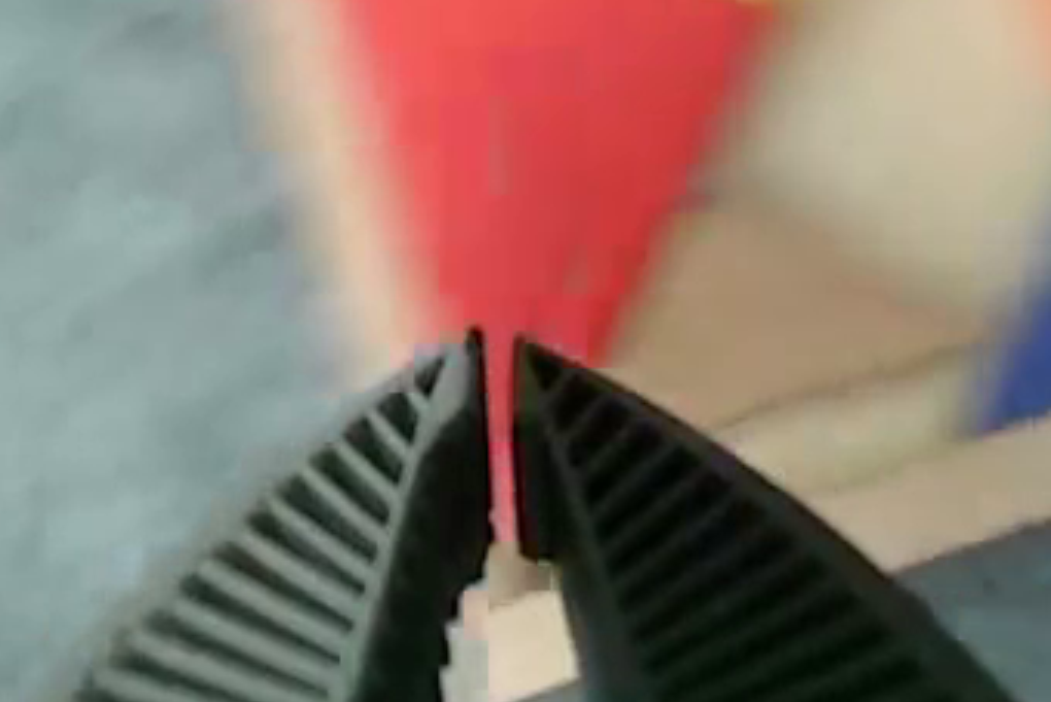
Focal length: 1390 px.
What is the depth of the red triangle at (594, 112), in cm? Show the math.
Physical size ~ 4.3 cm
Edge pixels: (394, 175), (748, 64)
Apparent size = sqrt((748 - 394)**2 + (175 - 64)**2) = 371 px
Depth = focal length * physical size / apparent size = 1390 * 4.3 / 371 = 16.1 cm
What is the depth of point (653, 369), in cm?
16.0
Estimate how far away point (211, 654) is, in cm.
9.0
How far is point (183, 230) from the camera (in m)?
0.178
